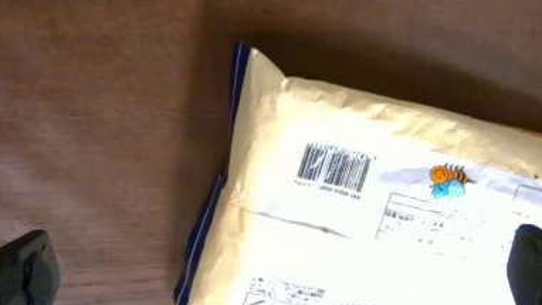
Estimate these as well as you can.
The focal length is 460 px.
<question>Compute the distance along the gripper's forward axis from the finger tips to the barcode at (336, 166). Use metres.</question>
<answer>It's 0.072 m.</answer>
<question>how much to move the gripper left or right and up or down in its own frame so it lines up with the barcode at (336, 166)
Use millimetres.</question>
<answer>Move the gripper 19 mm right and 29 mm down.</answer>
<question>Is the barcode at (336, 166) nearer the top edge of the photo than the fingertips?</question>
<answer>Yes.</answer>
